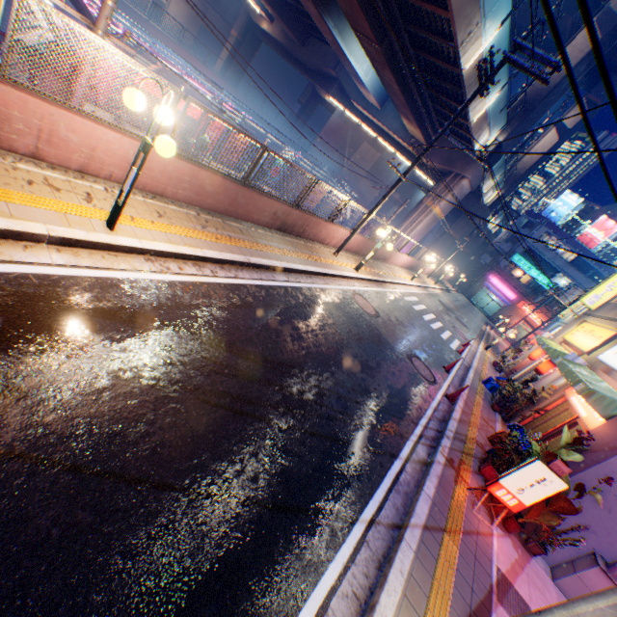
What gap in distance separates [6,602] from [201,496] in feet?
5.19

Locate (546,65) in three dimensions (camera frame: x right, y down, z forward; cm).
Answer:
(765, -784, 993)

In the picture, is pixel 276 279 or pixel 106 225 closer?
pixel 106 225

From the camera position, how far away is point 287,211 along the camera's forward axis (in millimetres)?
10500

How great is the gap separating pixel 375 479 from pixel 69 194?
23.8ft

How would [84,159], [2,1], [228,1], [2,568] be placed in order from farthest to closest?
[228,1]
[84,159]
[2,1]
[2,568]

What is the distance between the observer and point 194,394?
4.30m

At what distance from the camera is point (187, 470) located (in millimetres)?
3529

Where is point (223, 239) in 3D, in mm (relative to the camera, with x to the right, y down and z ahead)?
(-2161, -1746, 7812)

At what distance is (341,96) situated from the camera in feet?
96.9

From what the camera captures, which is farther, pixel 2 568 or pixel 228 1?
pixel 228 1

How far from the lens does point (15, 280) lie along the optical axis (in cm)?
381

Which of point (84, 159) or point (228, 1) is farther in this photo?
point (228, 1)

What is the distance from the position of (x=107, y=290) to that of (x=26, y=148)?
290 centimetres

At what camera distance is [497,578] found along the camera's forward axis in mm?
5375

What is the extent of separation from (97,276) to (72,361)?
1.63 m

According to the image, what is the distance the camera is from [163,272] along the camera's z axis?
5.73 metres

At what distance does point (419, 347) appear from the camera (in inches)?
518

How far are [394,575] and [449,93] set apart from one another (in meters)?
22.2

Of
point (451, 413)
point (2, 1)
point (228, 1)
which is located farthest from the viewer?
point (228, 1)

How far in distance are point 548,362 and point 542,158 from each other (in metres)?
29.0

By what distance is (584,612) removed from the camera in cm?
318

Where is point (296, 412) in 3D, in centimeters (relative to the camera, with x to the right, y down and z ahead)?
(-21, 181, 539)
